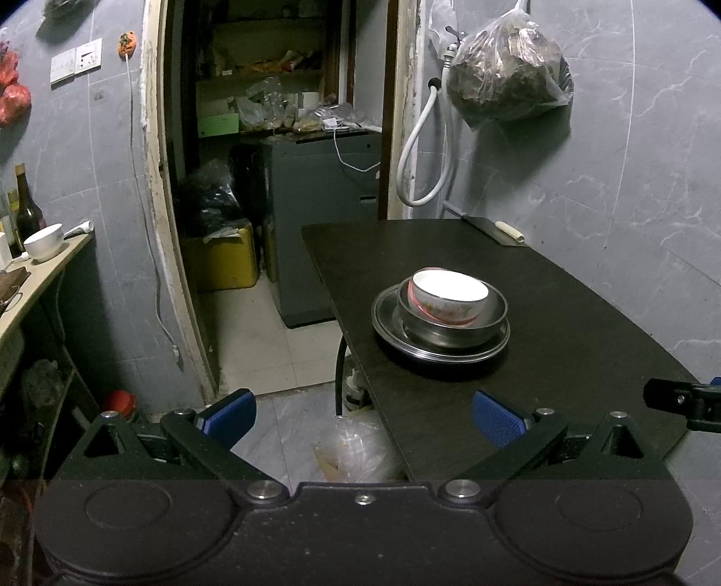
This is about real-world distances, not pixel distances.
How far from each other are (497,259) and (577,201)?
211 millimetres

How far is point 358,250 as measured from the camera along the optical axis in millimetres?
614

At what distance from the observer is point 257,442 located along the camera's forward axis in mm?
1078

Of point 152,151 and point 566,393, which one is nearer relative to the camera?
point 566,393

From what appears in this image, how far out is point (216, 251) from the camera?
1.710m

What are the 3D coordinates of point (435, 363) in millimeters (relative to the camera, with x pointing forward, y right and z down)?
(331, 71, 54)

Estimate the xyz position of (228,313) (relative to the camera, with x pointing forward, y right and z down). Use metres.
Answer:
(1.705, -0.731, 0.021)

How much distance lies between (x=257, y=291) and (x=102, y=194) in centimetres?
123.6

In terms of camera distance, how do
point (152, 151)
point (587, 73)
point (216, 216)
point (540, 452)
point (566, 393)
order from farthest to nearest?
point (216, 216) > point (152, 151) > point (587, 73) > point (566, 393) > point (540, 452)

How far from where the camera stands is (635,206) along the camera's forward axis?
419 millimetres

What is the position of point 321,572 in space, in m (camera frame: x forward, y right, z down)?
(0.038, -0.006, 0.038)

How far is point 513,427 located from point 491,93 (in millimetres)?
656

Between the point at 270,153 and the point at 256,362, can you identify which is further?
the point at 256,362

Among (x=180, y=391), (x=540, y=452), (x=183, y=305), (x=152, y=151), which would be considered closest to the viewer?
(x=540, y=452)

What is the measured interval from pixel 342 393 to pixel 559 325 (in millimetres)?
738

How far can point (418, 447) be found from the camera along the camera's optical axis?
0.894 feet

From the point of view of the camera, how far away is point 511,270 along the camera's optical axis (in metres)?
0.586

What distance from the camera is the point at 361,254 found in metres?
0.598

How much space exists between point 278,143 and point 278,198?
0.222m

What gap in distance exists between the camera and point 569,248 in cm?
59.2

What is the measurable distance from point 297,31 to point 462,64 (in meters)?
1.685

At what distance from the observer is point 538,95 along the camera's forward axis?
18.79 inches

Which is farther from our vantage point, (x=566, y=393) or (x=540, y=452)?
(x=566, y=393)
